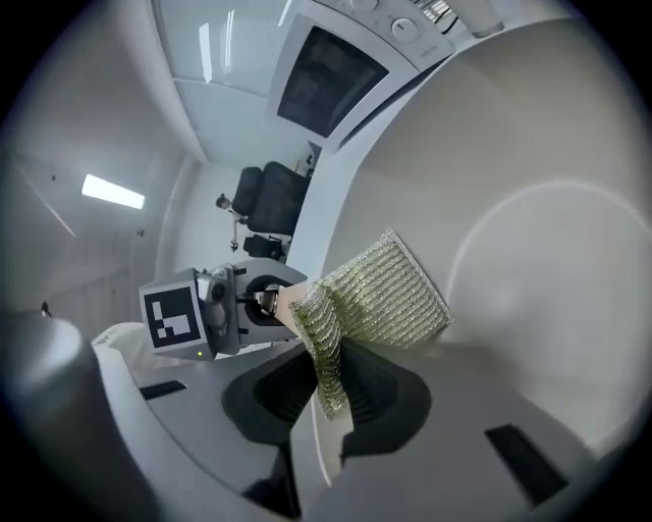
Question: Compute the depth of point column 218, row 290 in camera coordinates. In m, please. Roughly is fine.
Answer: 0.14 m

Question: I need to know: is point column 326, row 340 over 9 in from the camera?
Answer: nope

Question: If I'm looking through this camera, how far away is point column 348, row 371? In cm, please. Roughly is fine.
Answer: 9 cm

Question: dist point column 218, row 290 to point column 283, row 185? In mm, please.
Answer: 1004 mm

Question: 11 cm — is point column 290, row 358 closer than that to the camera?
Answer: yep

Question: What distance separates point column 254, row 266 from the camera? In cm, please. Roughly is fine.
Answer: 17 cm

